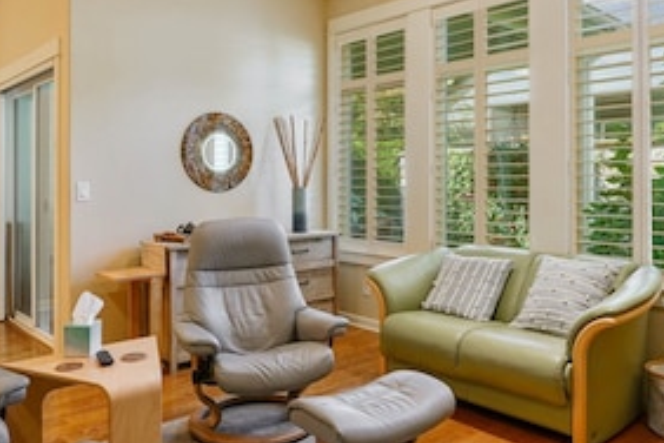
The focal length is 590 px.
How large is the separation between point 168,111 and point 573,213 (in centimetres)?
298

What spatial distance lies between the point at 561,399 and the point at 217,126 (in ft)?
10.6

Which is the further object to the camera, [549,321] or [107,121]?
[107,121]

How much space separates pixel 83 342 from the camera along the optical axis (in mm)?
2826

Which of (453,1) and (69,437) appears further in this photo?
(453,1)

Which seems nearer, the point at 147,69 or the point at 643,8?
the point at 643,8

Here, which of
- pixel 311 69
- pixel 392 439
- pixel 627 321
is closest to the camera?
pixel 392 439

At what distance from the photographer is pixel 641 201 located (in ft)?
10.8

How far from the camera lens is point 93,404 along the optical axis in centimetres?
364

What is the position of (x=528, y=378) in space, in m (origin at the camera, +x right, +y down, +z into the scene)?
(0.98, 0.76, 2.87)

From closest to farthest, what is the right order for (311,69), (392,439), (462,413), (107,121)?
(392,439) < (462,413) < (107,121) < (311,69)

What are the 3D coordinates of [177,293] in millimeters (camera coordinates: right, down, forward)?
(-1006, 469, 4092)

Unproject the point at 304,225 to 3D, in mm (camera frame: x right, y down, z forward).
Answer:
(-194, 17, 4917)

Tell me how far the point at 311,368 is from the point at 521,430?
3.80ft

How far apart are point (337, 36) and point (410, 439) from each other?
389 cm

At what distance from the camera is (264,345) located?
133 inches

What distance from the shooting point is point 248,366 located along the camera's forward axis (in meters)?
2.95

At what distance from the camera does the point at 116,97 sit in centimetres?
424

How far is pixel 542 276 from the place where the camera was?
3.41 metres

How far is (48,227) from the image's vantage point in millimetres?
4706

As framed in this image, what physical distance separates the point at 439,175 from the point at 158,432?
2794 millimetres

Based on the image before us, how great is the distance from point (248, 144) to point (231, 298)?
184cm

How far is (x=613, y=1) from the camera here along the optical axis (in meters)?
3.37
